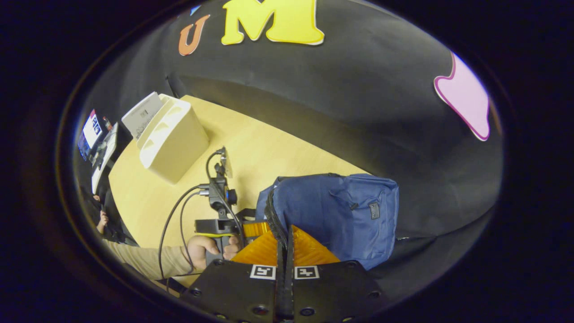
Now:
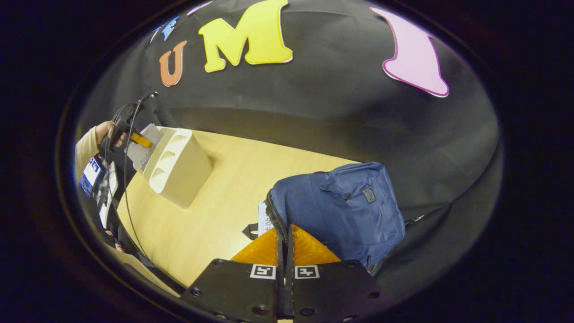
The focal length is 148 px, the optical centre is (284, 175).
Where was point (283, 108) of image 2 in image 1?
[298, 95]
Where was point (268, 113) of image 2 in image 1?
[280, 97]
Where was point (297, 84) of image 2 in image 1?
[322, 71]
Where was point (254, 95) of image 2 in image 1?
[270, 74]
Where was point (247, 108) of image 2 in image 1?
[258, 87]
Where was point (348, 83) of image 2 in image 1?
[383, 86]
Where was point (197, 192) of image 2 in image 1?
[188, 169]
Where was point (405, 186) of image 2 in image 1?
[403, 208]
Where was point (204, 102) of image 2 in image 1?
[216, 73]
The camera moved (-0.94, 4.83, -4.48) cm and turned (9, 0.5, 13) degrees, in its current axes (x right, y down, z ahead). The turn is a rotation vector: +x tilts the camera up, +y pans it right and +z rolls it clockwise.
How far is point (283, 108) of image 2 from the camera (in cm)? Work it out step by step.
Same point in image 1: (298, 95)
Lens distortion: too large to triangulate
Depth ≈ 38.9 cm
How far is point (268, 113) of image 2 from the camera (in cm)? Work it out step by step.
Same point in image 1: (280, 97)
Lens distortion: too large to triangulate
Depth ≈ 42.9 cm
